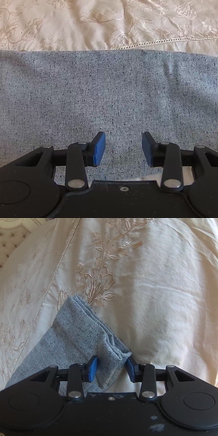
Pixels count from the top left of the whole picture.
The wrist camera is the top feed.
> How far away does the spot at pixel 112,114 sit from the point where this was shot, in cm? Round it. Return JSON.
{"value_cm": 23}
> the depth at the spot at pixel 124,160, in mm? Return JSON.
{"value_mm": 210}
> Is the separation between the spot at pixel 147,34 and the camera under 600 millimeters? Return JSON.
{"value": true}
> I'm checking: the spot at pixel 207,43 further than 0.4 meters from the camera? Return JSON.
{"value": false}
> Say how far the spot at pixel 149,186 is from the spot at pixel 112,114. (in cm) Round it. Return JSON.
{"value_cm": 17}
